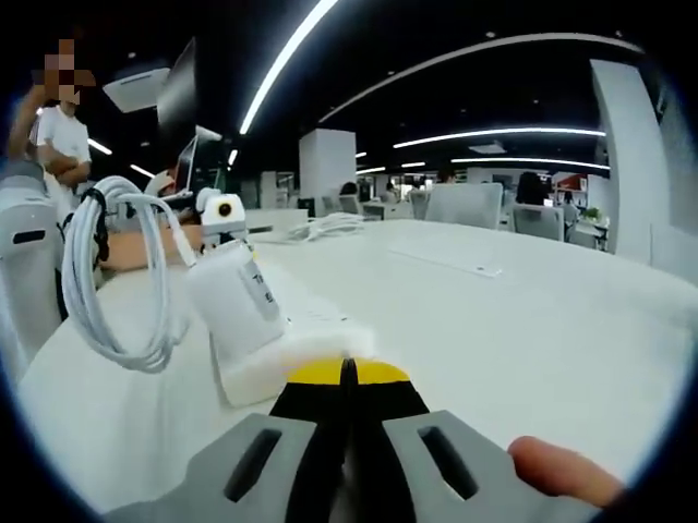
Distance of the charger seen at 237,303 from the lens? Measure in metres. 0.10 meters
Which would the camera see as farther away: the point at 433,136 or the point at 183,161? the point at 433,136
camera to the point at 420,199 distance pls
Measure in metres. 1.90 meters
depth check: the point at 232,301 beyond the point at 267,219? no
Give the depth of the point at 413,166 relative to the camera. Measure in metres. 5.59 meters
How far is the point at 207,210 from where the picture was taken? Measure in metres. 0.33 meters
